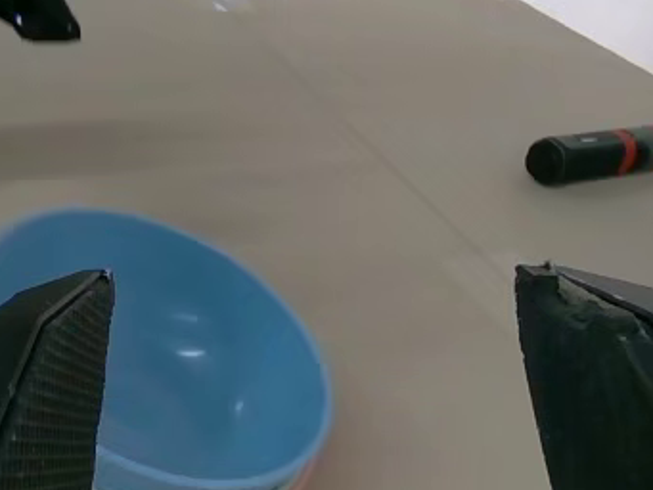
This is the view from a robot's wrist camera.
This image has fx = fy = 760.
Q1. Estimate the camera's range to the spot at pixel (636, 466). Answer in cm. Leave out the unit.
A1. 7.4

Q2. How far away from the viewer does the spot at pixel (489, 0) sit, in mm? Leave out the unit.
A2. 878

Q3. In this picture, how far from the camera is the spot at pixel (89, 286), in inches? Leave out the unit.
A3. 3.7

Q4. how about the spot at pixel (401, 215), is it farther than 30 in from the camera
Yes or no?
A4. No.

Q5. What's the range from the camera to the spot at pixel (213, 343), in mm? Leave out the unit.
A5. 329

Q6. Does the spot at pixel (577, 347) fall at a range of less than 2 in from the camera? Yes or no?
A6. No.

